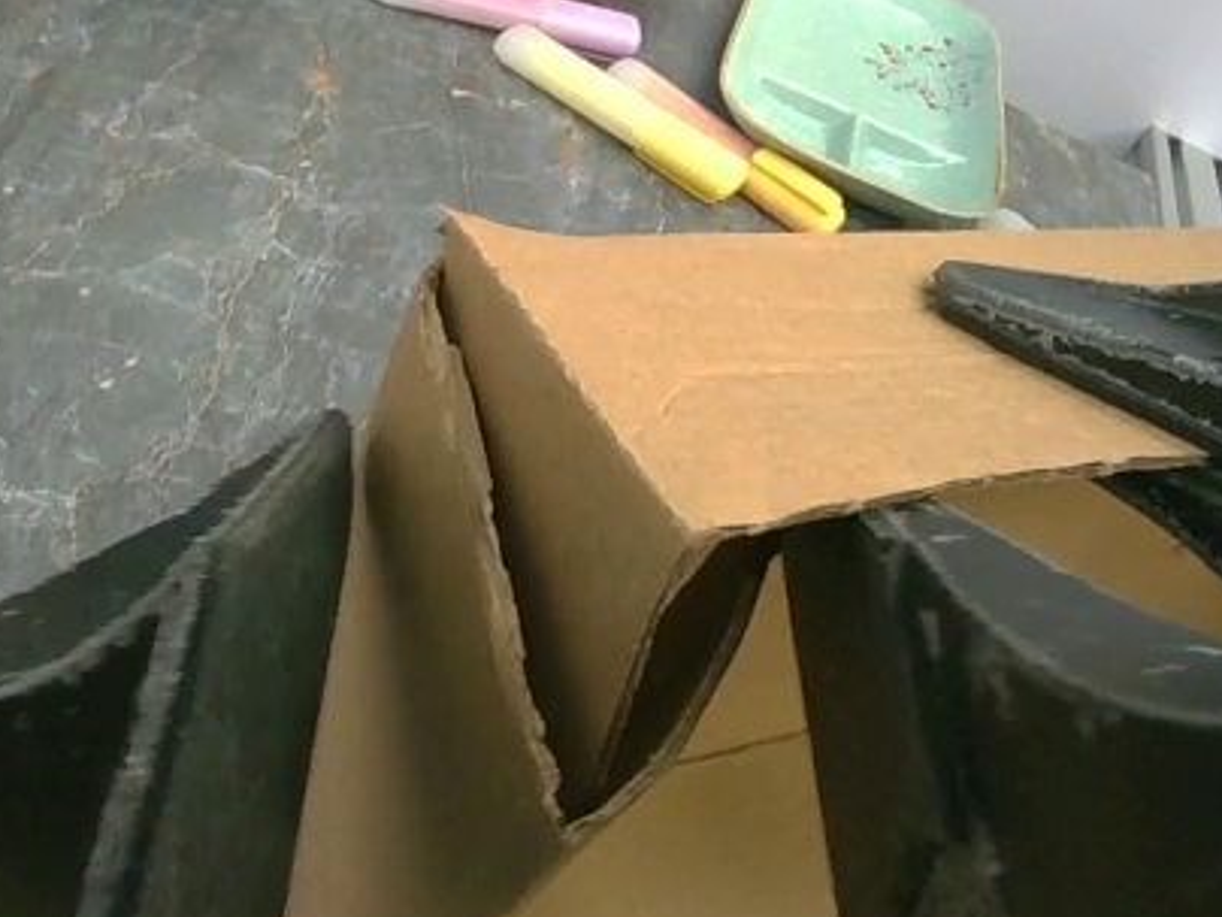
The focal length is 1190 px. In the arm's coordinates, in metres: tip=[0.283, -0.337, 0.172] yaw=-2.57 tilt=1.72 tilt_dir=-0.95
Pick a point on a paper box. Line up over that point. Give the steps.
Paper box: pixel (803, 361)
Spot straight below the gripper: (563, 436)
Gap right in the picture ≈ 0.018 m
Gap up in the picture ≈ -0.009 m (as if seen from straight overhead; perspective puts the point's pixel above the landing spot)
Picture right, in the arm's axes = (cos(yaw), sin(yaw)) = (cos(-2.57), sin(-2.57)) = (-0.841, -0.541)
Picture up, in the arm's axes = (-sin(yaw), cos(yaw)) = (0.541, -0.841)
Move = gap right × picture right + gap up × picture up = 0.018 × (-0.841, -0.541) + (-0.009) × (0.541, -0.841) = (-0.020, -0.002) m
Goal = tip + move = (0.283, -0.337) + (-0.020, -0.002) = (0.263, -0.339) m
Length of the move = √((-0.020)² + (-0.002)²) = 0.02010 m
Lined up already (within 0.02 m)? 0.02010 ≥ 0.02, so no
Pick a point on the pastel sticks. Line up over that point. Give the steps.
Pastel sticks: pixel (624, 119)
Spot straight below the gripper: (563, 436)
Gap right in the picture ≈ 0.067 m
Gap up in the picture ≈ 0.307 m
Picture right, in the arm's axes = (cos(yaw), sin(yaw)) = (cos(-2.57), sin(-2.57)) = (-0.841, -0.541)
Picture up, in the arm's axes = (-sin(yaw), cos(yaw)) = (0.541, -0.841)
Move = gap right × picture right + gap up × picture up = 0.067 × (-0.841, -0.541) + 0.307 × (0.541, -0.841) = (0.110, -0.294) m
Goal = tip + move = (0.283, -0.337) + (0.110, -0.294) = (0.393, -0.631) m
Length of the move = √(0.110² + (-0.294)²) = 0.314 m
Lined up already (within 0.02 m)? 0.314 ≥ 0.02, so no
